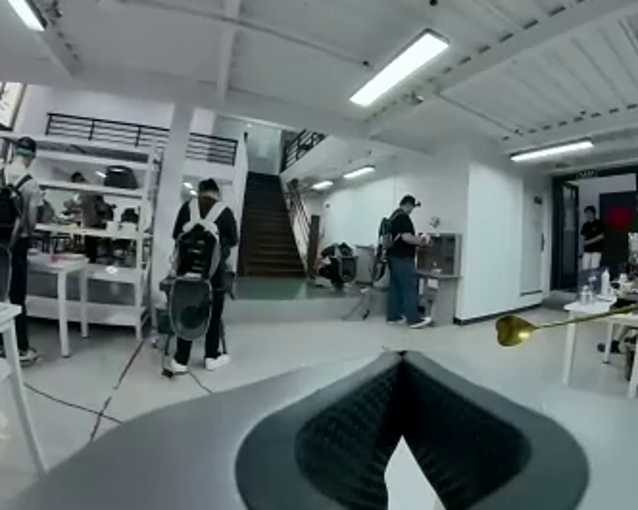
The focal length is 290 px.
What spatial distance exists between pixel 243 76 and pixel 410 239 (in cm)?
287.8

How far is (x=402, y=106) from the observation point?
10.056 feet

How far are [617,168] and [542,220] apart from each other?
1.71 metres

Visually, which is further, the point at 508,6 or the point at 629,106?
the point at 629,106

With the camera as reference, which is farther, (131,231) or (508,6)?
(131,231)

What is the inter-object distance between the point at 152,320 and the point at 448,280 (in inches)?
148.29

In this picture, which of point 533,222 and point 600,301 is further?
point 533,222

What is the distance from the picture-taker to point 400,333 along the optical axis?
356.0 cm

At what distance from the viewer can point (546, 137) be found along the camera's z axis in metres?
2.99

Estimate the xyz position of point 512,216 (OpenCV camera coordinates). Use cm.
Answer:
(311.5, -57.1, 397.5)

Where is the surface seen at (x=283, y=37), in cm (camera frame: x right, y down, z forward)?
(-38.0, -173.8, 201.8)

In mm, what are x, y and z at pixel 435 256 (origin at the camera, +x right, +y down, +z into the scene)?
(1698, 56, 4042)

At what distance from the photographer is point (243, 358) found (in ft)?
9.06

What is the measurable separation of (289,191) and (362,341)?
3.62 m

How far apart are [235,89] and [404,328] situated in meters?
3.84

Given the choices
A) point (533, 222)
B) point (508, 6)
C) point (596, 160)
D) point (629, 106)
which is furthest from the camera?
point (533, 222)

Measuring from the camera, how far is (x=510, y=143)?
3.58 meters

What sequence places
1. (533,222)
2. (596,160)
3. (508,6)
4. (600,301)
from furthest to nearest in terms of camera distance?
(533,222)
(596,160)
(600,301)
(508,6)

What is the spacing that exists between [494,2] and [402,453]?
3014mm

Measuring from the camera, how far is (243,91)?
3457 mm

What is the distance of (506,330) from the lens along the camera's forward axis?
0.20m

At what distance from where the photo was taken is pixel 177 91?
3227 mm

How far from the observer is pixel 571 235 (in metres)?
4.36
